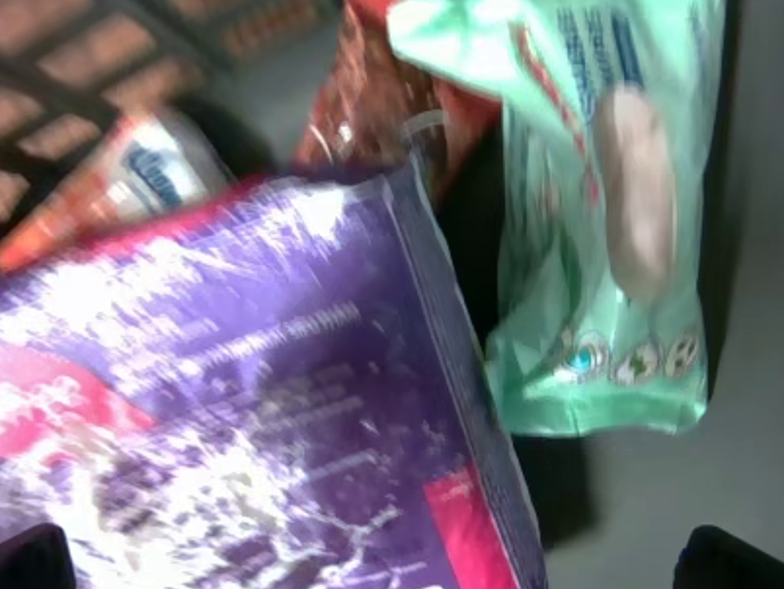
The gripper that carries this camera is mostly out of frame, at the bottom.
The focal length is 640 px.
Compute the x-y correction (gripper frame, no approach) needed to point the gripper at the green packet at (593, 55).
right 4.9cm and up 6.7cm

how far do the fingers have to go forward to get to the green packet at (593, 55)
~7.9cm

